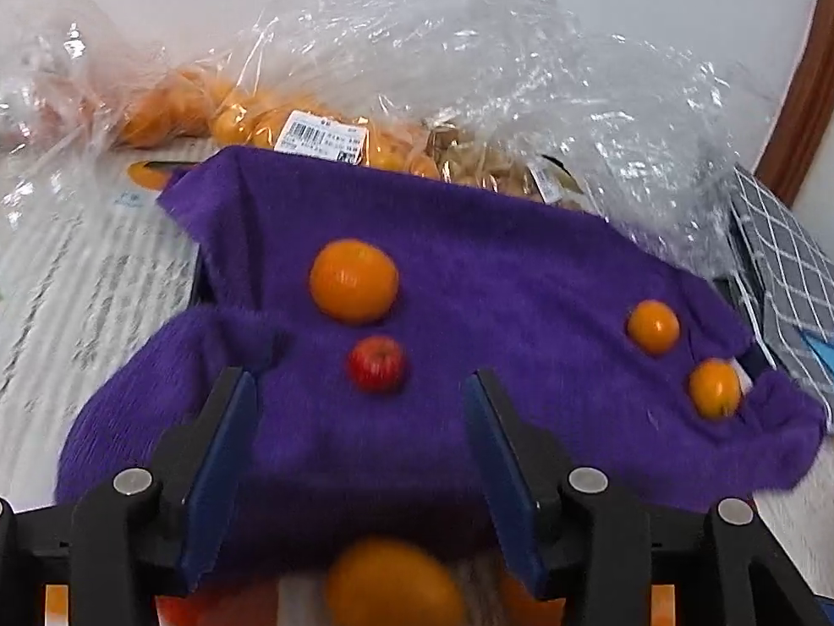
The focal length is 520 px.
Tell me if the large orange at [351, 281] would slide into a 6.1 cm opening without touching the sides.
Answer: yes
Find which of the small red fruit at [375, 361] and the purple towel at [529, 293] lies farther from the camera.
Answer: Probably the purple towel.
